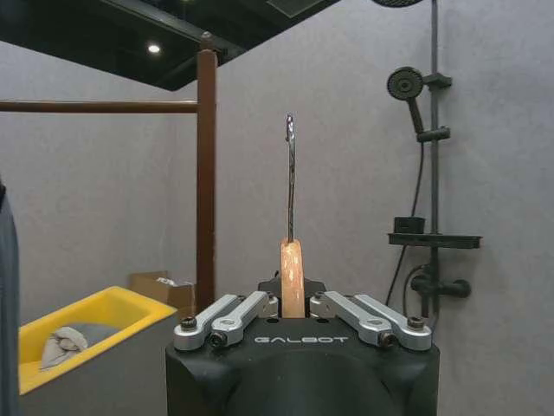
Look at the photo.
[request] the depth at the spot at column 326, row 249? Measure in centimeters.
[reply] 155.2
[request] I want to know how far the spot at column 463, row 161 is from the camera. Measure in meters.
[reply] 1.147
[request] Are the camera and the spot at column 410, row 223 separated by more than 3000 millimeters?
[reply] no
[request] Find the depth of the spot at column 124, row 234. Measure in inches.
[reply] 87.2
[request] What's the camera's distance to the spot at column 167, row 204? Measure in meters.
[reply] 2.378
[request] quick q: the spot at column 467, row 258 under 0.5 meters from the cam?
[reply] no
